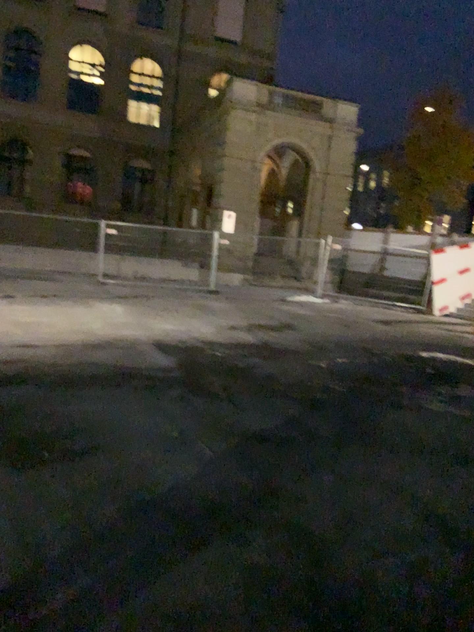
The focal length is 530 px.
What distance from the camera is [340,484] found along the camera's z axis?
354 centimetres

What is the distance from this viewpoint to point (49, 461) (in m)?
3.56

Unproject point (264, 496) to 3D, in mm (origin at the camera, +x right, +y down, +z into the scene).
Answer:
(174, 1161, 3283)

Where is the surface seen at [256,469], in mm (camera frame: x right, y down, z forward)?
(144, 1114, 3684)

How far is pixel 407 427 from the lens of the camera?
480 centimetres

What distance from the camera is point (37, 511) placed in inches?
115

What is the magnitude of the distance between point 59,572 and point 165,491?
944 mm

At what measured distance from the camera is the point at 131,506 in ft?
9.93

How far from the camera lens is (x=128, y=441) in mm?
3965

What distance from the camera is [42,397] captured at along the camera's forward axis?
15.8 ft

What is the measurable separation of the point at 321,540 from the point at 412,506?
2.64 ft

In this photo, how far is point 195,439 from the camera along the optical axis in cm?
413

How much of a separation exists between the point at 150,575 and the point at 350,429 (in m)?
2.62

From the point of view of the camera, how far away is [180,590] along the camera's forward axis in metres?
2.33

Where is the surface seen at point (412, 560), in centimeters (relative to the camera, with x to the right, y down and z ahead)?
(89, 128, 269)
